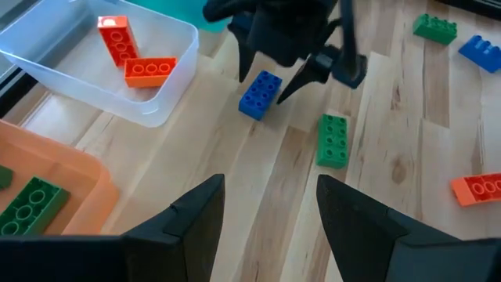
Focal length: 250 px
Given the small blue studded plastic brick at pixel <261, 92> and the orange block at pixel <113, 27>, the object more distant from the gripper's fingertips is the orange block.
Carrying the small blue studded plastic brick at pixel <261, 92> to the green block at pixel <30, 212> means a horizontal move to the left in the frame.
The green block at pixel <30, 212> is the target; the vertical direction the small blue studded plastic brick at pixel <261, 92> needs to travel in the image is down.
